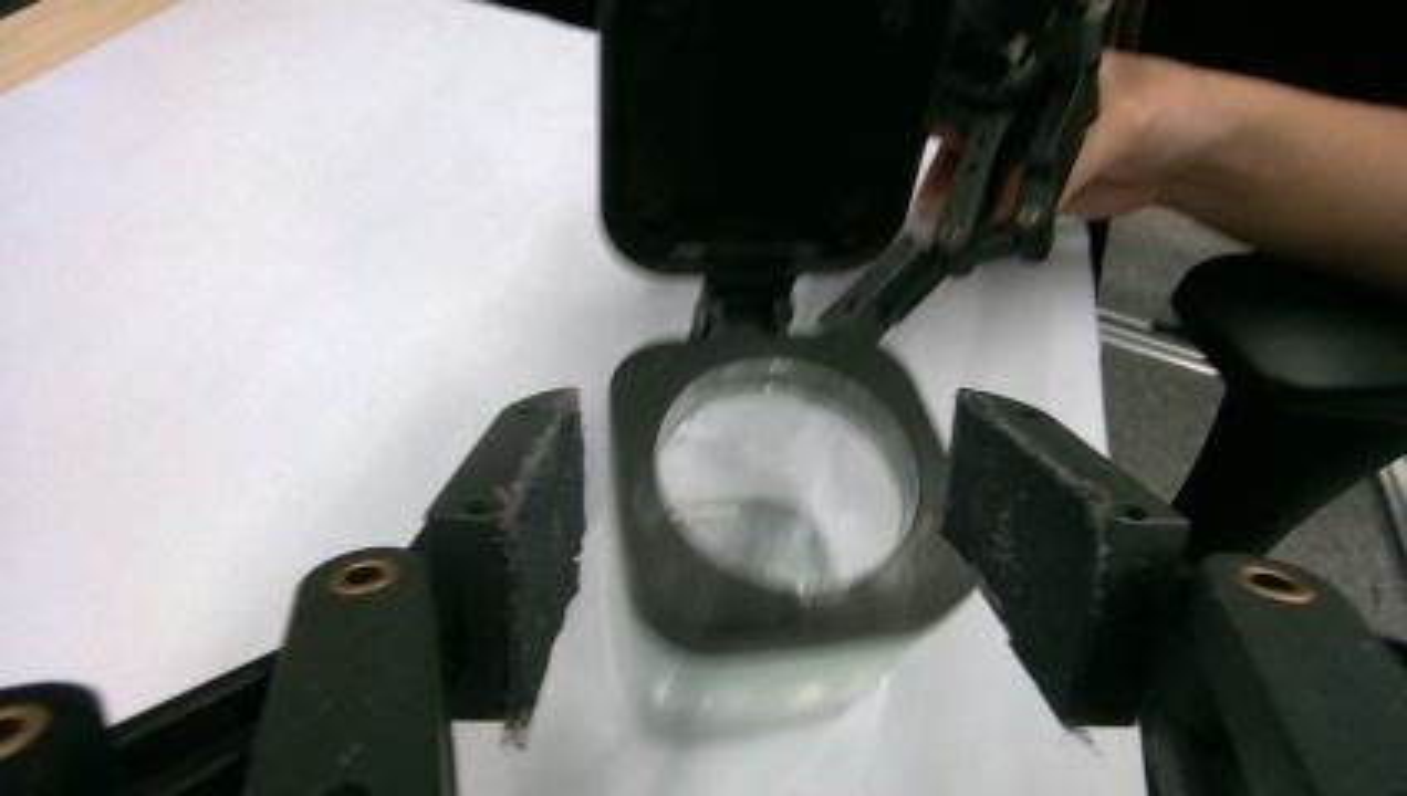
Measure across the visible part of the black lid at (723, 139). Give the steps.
Real span ≈ 7.1 cm
Edge pixels: (602, 139), (924, 139)
Span in pixels = 924 - 602 = 322 px
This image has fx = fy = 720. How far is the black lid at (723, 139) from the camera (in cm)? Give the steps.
Depth = focal length * real span / span in pixels = 720 * 7.1 / 322 = 15.9 cm
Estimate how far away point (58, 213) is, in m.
0.289
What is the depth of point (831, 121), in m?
0.155
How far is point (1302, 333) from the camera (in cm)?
30.9
